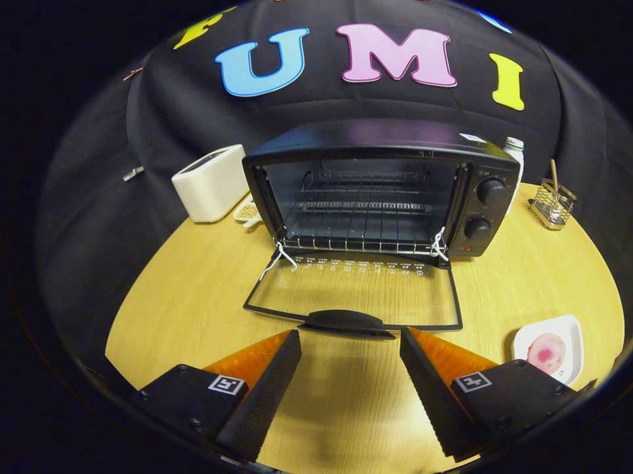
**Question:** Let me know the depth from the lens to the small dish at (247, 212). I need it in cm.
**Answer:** 47.8 centimetres

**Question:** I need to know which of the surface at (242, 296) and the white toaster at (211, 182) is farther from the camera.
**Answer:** The white toaster at (211, 182)

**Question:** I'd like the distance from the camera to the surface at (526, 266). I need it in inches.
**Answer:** 8.8 inches

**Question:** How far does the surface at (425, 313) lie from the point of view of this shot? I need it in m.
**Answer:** 0.226 metres

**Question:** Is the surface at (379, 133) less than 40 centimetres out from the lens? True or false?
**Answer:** True

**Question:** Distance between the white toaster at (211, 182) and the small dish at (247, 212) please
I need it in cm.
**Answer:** 12.4 centimetres

